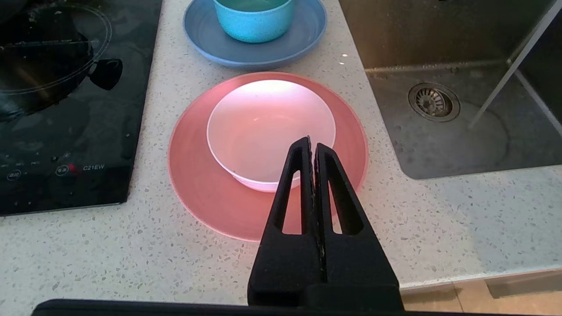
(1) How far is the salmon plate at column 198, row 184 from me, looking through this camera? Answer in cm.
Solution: 25.0 centimetres
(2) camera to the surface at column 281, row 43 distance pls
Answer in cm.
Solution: 36.5 centimetres
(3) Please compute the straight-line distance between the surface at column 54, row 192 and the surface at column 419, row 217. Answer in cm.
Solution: 33.9 centimetres
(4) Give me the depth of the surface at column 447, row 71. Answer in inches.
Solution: 25.1 inches
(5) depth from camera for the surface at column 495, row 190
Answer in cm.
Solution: 29.0 centimetres
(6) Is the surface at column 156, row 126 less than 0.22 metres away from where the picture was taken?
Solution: no
